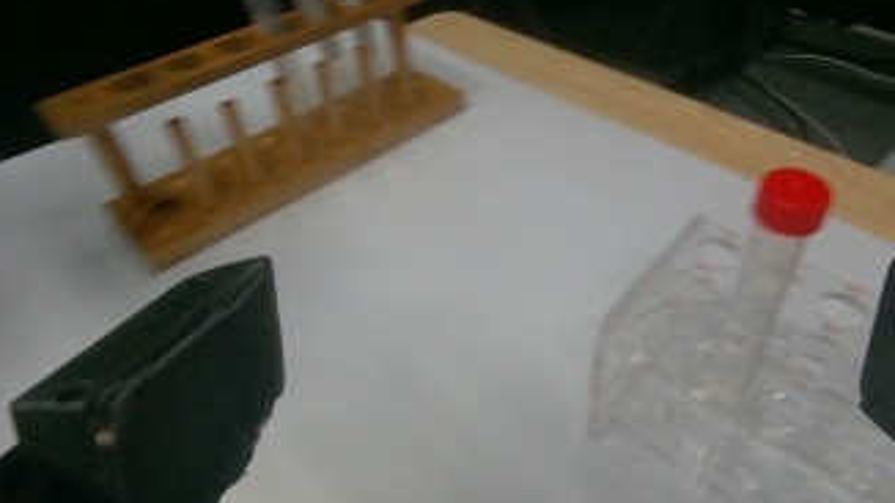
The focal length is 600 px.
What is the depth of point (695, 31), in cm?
146.1
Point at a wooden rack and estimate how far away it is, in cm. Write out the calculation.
Position in the image: (185, 210)
Endpoints: (225, 37), (285, 202)
Size in the image = sqrt((285 - 225)**2 + (202 - 37)**2) = 176 px
Physical size ~ 10.4 cm
Distance = focal length * physical size / size in the image = 600 * 10.4 / 176 = 35.5 cm
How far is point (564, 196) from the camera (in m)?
0.377
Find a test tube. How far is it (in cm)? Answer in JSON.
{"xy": [792, 204], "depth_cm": 17.0}
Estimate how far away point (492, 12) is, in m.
1.596
